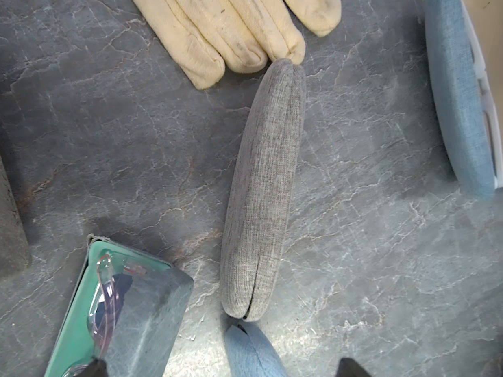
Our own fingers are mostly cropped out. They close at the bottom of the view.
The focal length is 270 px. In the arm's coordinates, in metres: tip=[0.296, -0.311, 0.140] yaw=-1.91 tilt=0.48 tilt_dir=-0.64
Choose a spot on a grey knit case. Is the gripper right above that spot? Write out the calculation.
Grey knit case: pixel (260, 195)
Where the gripper would land: (191, 286)
Gap right in the image ≈ 0.035 m
Gap up in the image ≈ 0.062 m
Image right, in the arm's axes = (cos(yaw), sin(yaw)) = (cos(-1.91), sin(-1.91)) = (-0.333, -0.943)
Image up, in the arm's axes = (-sin(yaw), cos(yaw)) = (0.943, -0.333)
Move = gap right * image right + gap up * image up = 0.035 * (-0.333, -0.943) + 0.062 * (0.943, -0.333) = (0.047, -0.054) m
New position = tip + move = (0.296, -0.311) + (0.047, -0.054) = (0.343, -0.365) m
Distance to move = sqrt(0.047^2 + (-0.054)^2) = 0.072 m
Lined up (within 0.02 m)? 0.072 >= 0.02, so no
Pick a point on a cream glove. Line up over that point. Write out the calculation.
Cream glove: pixel (217, 22)
Where the gripper would land: (191, 286)
Gap right in the image ≈ 0.018 m
Gap up in the image ≈ 0.183 m
Image right, in the arm's axes = (cos(yaw), sin(yaw)) = (cos(-1.91), sin(-1.91)) = (-0.333, -0.943)
Image up, in the arm's axes = (-sin(yaw), cos(yaw)) = (0.943, -0.333)
Move = gap right * image right + gap up * image up = 0.018 * (-0.333, -0.943) + 0.183 * (0.943, -0.333) = (0.167, -0.078) m
New position = tip + move = (0.296, -0.311) + (0.167, -0.078) = (0.463, -0.389) m
Distance to move = sqrt(0.167^2 + (-0.078)^2) = 0.184 m
Lined up before the move (within 0.02 m)? 0.184 >= 0.02, so no
